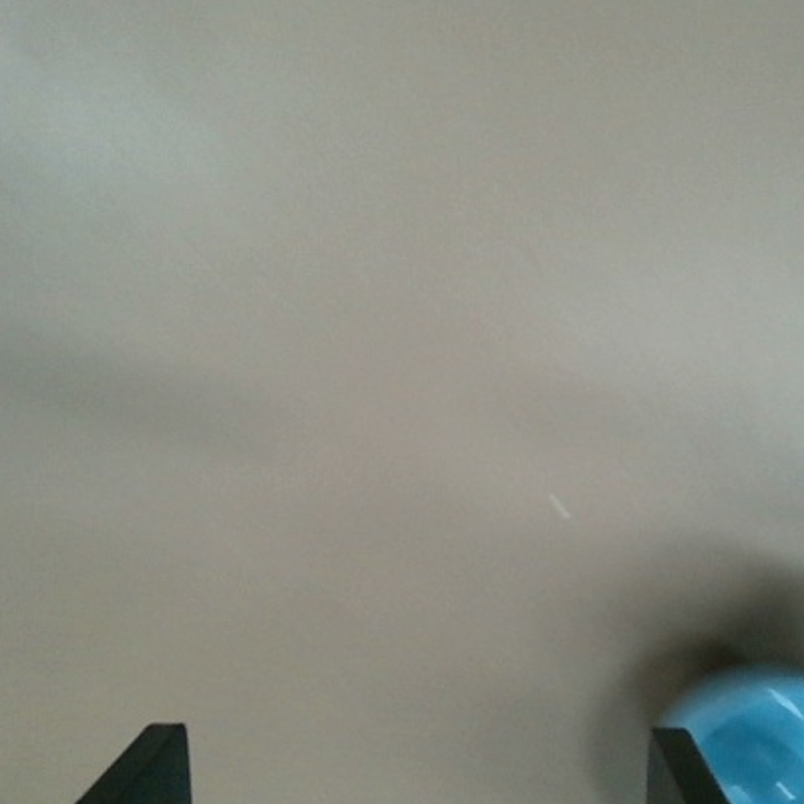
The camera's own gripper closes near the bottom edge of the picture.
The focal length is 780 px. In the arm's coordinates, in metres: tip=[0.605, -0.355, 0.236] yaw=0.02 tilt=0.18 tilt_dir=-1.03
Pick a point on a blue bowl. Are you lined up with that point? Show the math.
Blue bowl: at (802, 756)
Going straight down, the gripper lands at: (404, 489)
Error right in the image ≈ 0.211 m
Error up in the image ≈ -0.153 m
Image right, in the arm's axes = (cos(yaw), sin(yaw)) = (cos(0.02), sin(0.02)) = (1.000, 0.020)
Image up, in the arm's axes = (-sin(yaw), cos(yaw)) = (-0.020, 1.000)
Move = error right * image right + error up * image up = 0.211 * (1.000, 0.020) + (-0.153) * (-0.020, 1.000) = (0.214, -0.149) m
Goal = tip + move = (0.605, -0.355) + (0.214, -0.149) = (0.819, -0.504) m
Distance to move = sqrt(0.214^2 + (-0.149)^2) = 0.261 m
Lined up (within 0.02 m)? 0.261 >= 0.02, so no
